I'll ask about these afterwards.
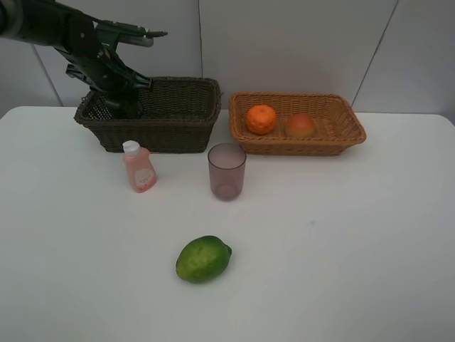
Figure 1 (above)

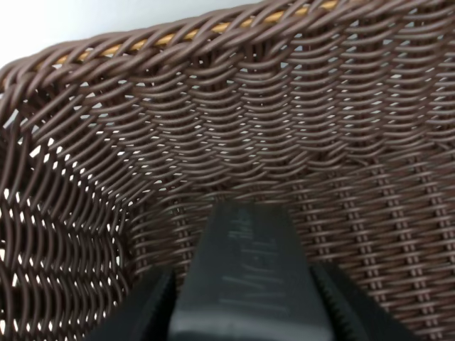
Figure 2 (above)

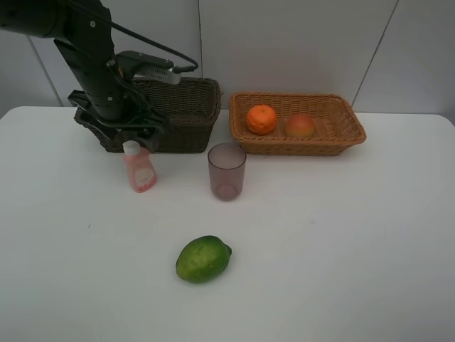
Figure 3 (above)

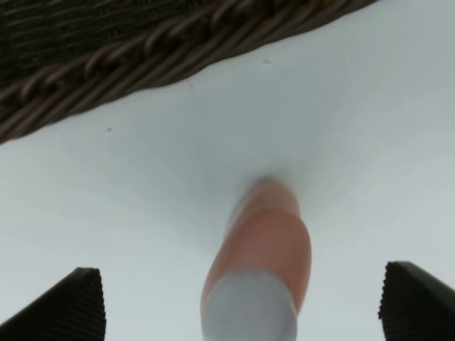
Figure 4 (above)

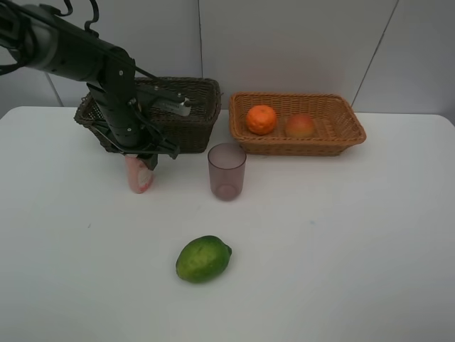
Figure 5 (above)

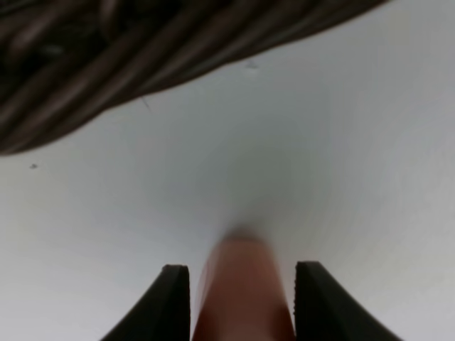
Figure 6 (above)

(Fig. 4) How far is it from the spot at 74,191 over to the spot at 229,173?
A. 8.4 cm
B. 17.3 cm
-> A
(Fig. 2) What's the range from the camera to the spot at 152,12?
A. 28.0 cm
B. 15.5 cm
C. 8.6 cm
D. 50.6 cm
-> A
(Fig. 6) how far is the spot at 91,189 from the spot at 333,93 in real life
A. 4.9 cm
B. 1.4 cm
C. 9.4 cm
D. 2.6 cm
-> C
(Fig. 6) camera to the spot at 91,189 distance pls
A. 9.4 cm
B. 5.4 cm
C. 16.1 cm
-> C
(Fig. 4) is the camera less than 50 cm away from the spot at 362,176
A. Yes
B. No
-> A
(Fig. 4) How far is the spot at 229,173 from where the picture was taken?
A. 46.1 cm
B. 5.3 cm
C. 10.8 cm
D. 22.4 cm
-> D
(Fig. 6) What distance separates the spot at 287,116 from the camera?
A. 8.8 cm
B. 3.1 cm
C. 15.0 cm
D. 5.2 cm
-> C
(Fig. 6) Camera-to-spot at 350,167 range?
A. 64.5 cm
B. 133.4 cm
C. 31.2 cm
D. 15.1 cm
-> D
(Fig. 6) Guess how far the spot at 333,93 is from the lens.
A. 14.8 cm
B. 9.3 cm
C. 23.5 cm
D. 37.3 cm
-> A
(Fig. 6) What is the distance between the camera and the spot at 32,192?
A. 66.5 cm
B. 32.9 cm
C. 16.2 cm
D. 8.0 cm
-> C
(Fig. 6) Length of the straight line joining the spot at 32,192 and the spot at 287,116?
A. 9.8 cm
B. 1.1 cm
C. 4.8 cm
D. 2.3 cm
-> A
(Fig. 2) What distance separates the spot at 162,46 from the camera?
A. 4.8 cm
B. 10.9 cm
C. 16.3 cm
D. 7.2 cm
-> C
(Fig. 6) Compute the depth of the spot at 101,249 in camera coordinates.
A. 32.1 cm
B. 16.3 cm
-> B
